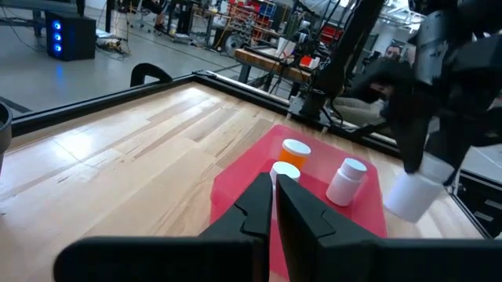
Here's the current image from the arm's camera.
Sideways, where's the orange bottle seen at (296, 149) compared to the fingertips? Answer in a sentence. Answer: The left-right offset of the orange bottle seen at (296, 149) with respect to the end effector is 5.4 cm right.
From where this photo was taken, how far away is the orange bottle seen at (296, 149)? Answer in a sentence. Answer: The distance from the camera to the orange bottle seen at (296, 149) is 38.7 cm.
What distance is the white bottle seen at (346, 179) from the camera at? Answer in a sentence. Answer: The camera depth at the white bottle seen at (346, 179) is 38.6 cm.
distance left right from fingers to the white bottle seen at (346, 179)? Answer in a sentence. Answer: The lateral move that lines the hand up with the white bottle seen at (346, 179) is 13.1 cm right.
